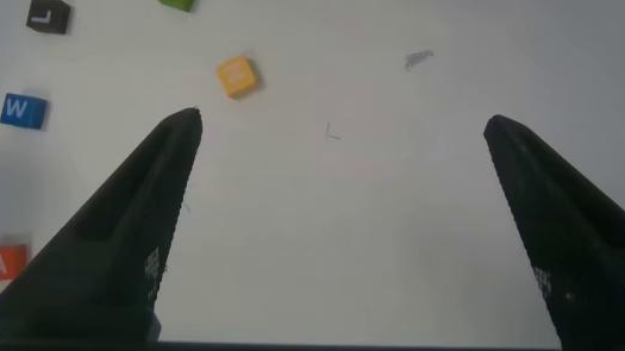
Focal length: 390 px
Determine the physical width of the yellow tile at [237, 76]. Probably around 0.030 m.
